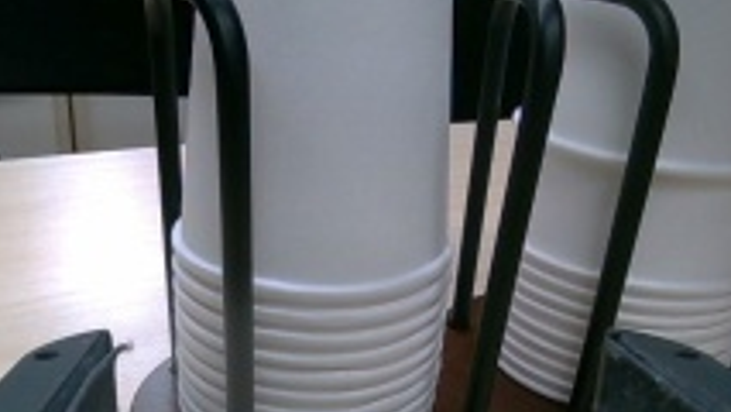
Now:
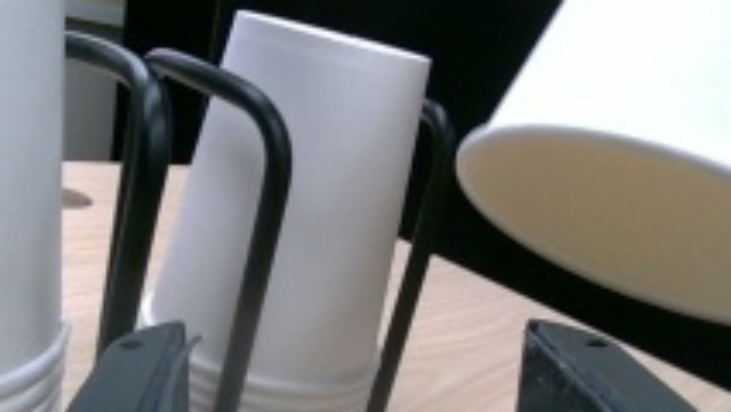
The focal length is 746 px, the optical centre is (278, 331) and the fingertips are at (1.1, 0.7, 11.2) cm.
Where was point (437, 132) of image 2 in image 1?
out of view
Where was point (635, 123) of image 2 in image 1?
out of view
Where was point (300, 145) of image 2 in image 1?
[684, 30]
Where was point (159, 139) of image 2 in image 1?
[556, 34]
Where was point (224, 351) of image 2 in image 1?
[603, 256]
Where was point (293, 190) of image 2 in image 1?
[677, 78]
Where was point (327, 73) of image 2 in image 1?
out of view
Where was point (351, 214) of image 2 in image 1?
out of view
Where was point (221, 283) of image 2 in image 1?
[602, 180]
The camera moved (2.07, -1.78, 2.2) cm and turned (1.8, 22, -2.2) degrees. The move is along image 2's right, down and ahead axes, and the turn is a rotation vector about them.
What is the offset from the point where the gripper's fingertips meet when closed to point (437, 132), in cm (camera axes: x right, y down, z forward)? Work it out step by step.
Same point in image 1: out of view, so can't triangulate
Estimated depth ~ 21.7 cm
Right of the camera = (x - centre x) * depth / focal length = (437 - 278) * 21.7 / 746 = 4.6 cm
Down from the camera = (y - centre y) * depth / focal length = (132 - 331) * 21.7 / 746 = -5.8 cm
Offset = (right, down, depth) - fingertips = (4.6, -5.8, 21.7) - (1.1, 0.7, 11.2) = (3.5, -6.5, 10.5) cm
Is that point where the fingertips would close? no
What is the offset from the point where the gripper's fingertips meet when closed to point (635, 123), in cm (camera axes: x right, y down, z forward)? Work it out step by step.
Same point in image 1: out of view, so can't triangulate
Estimated depth ~ 11.4 cm
Right of the camera = (x - centre x) * depth / focal length = (635 - 278) * 11.4 / 746 = 5.5 cm
Down from the camera = (y - centre y) * depth / focal length = (123 - 331) * 11.4 / 746 = -3.2 cm
Offset = (right, down, depth) - fingertips = (5.5, -3.2, 11.4) - (1.1, 0.7, 11.2) = (4.4, -3.9, 0.2) cm
Is that point where the fingertips would close? no
